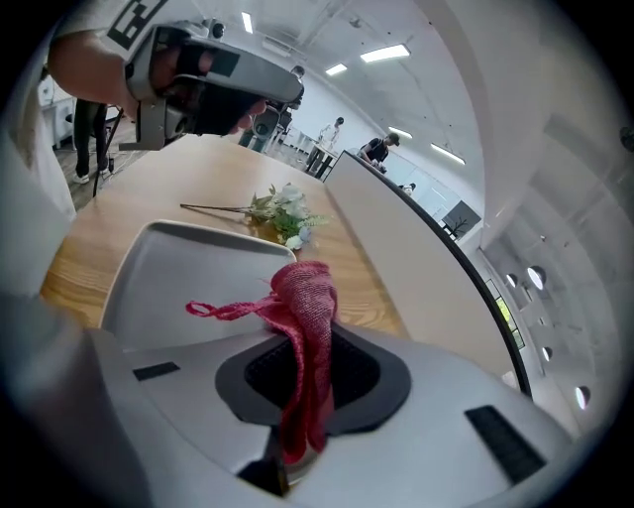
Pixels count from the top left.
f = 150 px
Seen from the camera, pixel 437,153 lies at a depth of 3.65 m.
The range from the camera to pixel 400,134 is 4.23 m.
Along the camera's viewing axis, pixel 251,234 is 0.32 m out.
Pixel 437,153 lies at a distance from pixel 328,195 of about 5.61 m.
Of pixel 328,195 and pixel 291,147, the more remote from the camera is pixel 291,147.
The distance between the lens and pixel 428,183 is 3.98 m.
The distance between the lens and pixel 404,317 is 0.42 m.
As the crow flies, pixel 400,134 to pixel 291,147 is 3.97 m.
